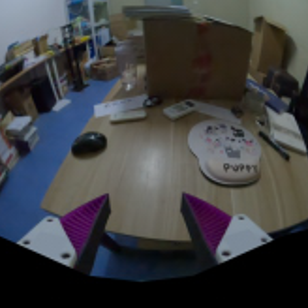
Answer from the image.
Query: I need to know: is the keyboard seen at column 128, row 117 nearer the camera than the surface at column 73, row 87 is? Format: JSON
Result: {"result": true}
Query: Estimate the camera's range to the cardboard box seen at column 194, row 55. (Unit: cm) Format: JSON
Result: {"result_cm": 48.4}
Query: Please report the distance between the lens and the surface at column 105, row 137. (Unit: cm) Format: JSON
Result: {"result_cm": 45.5}
